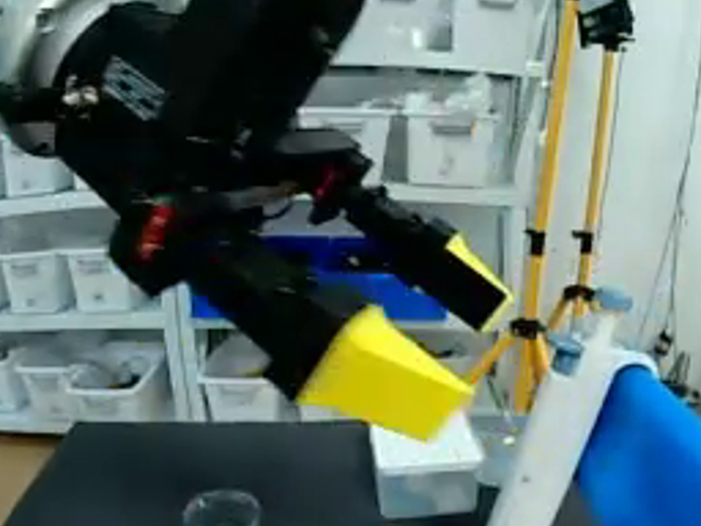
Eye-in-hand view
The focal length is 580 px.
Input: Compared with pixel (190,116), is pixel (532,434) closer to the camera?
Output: no
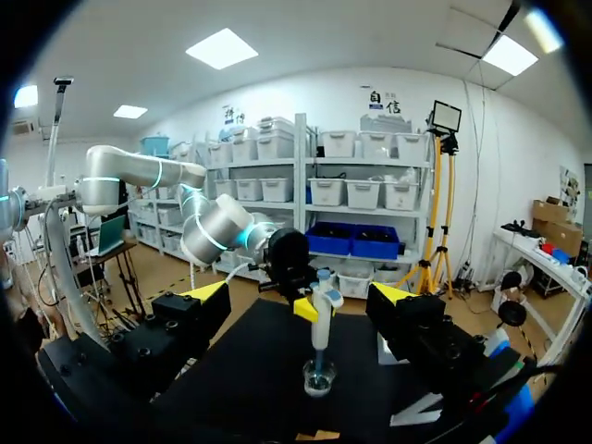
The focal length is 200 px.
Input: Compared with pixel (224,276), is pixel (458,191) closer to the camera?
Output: yes
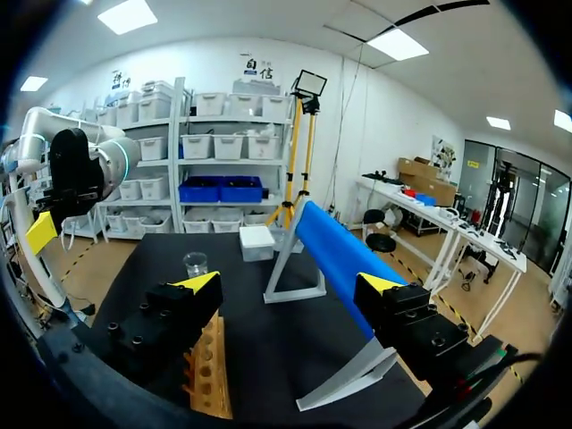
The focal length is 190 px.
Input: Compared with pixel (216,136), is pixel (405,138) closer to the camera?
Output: no
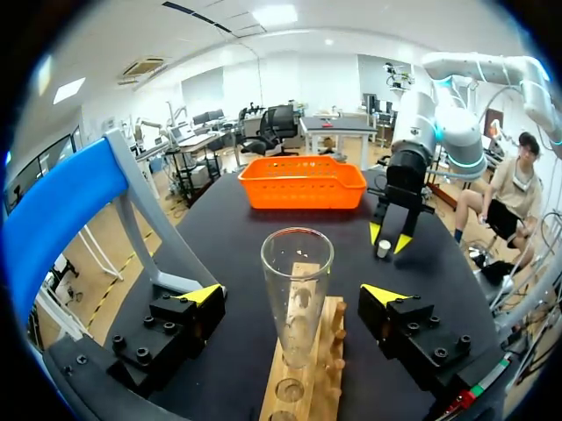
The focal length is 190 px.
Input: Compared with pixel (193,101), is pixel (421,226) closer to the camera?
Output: yes
